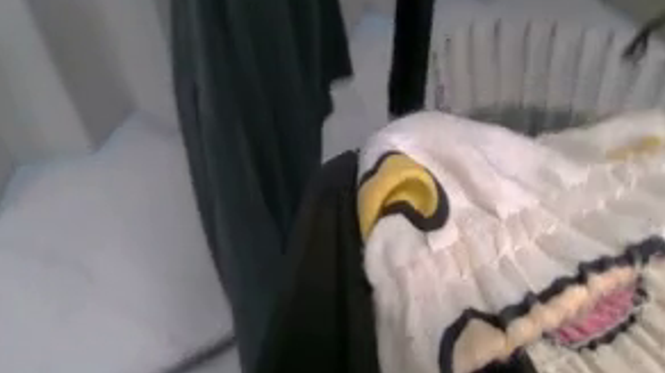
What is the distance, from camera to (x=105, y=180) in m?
1.42

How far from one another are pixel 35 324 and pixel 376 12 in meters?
0.97

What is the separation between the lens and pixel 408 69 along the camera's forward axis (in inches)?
32.93

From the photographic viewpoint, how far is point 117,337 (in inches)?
47.89

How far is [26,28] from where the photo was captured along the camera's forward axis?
1.21 metres

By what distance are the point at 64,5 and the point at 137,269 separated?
47.1 centimetres

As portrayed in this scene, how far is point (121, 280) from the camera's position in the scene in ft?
4.22

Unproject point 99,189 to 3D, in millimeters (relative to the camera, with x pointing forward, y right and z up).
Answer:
(1413, -451, -7)

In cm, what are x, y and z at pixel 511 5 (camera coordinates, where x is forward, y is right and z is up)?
(174.2, 41.4, 42.0)

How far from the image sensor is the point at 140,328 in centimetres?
122.8

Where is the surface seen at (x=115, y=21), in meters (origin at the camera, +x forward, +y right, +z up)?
(1.317, -0.391, 0.296)

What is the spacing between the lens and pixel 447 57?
1.02 m

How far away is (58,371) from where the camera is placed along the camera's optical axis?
117.9 cm

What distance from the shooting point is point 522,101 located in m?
1.09
